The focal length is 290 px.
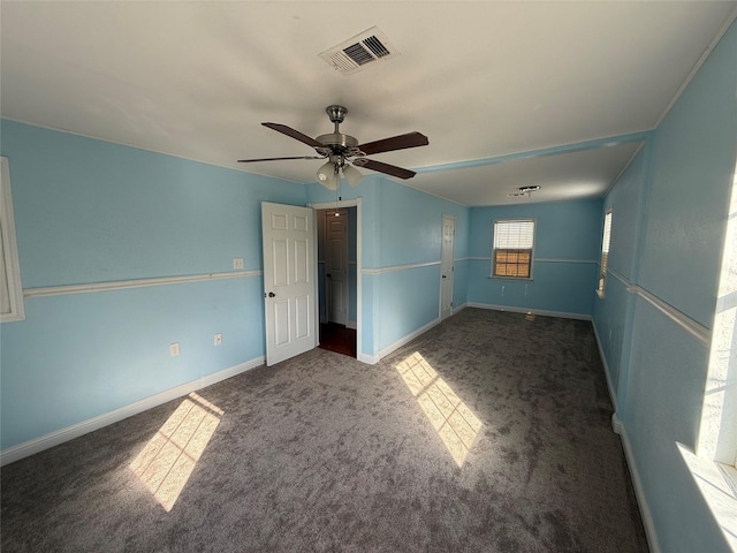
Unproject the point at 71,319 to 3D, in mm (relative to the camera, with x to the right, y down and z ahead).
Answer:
(-2292, 334, 2236)

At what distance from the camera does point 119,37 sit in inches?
47.7

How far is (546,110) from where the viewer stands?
1.85 m

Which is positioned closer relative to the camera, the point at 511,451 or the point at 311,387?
the point at 511,451

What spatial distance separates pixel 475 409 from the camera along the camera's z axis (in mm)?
2650

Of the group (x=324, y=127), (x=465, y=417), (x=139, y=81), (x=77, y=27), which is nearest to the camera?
(x=77, y=27)

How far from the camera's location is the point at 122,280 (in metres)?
2.47

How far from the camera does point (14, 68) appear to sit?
4.67ft

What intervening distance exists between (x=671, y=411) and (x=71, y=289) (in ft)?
12.5

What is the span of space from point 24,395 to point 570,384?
15.5 ft

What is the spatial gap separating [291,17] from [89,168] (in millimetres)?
2214

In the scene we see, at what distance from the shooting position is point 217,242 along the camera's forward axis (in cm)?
310

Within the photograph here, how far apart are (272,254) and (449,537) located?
298 centimetres

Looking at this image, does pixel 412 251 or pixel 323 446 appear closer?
pixel 323 446

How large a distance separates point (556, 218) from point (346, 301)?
444cm

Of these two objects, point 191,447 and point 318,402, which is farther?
point 318,402

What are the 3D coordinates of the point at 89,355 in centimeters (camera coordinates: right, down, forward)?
(-224, 63, 232)

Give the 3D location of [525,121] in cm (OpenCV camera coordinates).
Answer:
(110, -108, 202)

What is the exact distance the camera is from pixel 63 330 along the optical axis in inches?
86.7

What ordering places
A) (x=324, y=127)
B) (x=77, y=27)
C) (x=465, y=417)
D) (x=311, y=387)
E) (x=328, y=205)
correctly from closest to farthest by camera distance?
(x=77, y=27)
(x=324, y=127)
(x=465, y=417)
(x=311, y=387)
(x=328, y=205)

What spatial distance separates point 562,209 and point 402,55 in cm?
566

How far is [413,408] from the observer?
8.75ft

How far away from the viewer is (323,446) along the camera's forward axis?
85.0 inches
